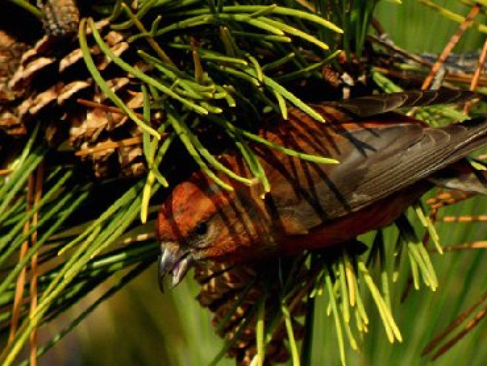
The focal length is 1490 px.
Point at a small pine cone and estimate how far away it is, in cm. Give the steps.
Position in the image: (244, 312)
Edges: (204, 266), (287, 360)
Size in the image = √((287 - 204)² + (360 - 266)²) = 125 px
Real size ≈ 4.3 cm
Distance from the camera = focal length × real size / size in the image = 1490 × 4.3 / 125 = 51.3 cm
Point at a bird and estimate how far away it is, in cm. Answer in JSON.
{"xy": [337, 186], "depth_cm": 53.7}
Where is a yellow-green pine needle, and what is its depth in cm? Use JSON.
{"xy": [334, 317], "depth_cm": 48.5}
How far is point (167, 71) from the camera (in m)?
0.45
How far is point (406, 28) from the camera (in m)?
0.57
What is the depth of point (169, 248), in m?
0.50
